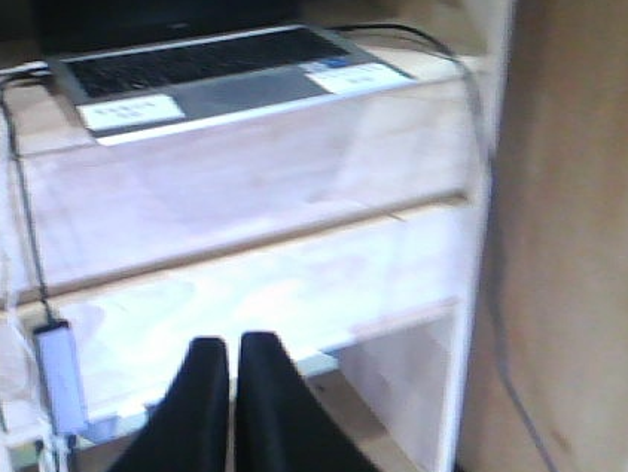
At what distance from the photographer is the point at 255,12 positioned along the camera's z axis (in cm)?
84.1

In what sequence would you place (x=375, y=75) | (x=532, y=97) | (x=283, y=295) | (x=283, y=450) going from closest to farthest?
(x=283, y=450)
(x=375, y=75)
(x=283, y=295)
(x=532, y=97)

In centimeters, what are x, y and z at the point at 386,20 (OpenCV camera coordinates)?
(8.8, -26.5, 91.4)

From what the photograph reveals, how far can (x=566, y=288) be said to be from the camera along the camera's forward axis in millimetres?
986

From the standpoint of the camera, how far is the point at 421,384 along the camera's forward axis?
1119mm

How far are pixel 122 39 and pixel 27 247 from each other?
0.855 feet

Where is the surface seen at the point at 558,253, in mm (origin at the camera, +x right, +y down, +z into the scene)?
(304, 21, 978)

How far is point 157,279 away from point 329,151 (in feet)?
0.714

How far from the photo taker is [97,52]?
747mm

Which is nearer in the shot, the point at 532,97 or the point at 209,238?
the point at 209,238

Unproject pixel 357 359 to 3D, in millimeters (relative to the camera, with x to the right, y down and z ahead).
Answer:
(72, 209, 1280)

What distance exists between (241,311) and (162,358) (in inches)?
3.79

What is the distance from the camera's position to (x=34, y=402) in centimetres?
72.0

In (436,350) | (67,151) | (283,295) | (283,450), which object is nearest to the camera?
(283,450)

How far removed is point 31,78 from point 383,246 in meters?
0.419

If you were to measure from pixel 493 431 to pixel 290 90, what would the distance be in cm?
75.0

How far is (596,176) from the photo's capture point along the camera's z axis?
2.943ft

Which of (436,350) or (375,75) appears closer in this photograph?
(375,75)

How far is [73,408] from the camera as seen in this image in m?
0.713

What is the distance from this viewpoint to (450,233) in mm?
887

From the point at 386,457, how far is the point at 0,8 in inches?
33.77

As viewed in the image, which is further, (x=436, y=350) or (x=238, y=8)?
(x=436, y=350)

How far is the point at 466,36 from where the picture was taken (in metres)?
0.831
